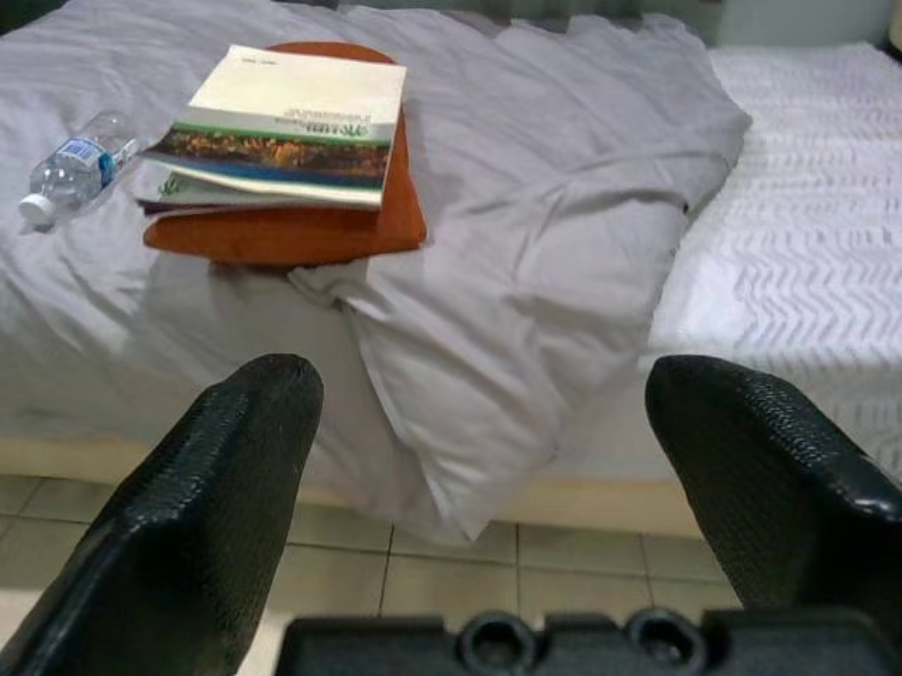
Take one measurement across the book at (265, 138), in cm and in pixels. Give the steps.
Actual size ≈ 19.5 cm
Edge pixels: (171, 127), (391, 153)
Apparent size = √((391 - 171)² + (153 - 127)²) = 222 px
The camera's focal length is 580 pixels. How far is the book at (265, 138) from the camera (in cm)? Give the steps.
Depth = focal length · actual size / apparent size = 580 · 19.5 / 222 = 50.9 cm
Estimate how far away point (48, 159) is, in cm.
61.4
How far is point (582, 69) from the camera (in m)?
0.986
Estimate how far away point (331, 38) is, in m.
1.083
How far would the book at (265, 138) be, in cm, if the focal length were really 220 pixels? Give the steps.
Depth = focal length · actual size / apparent size = 220 · 19.5 / 222 = 19.3 cm
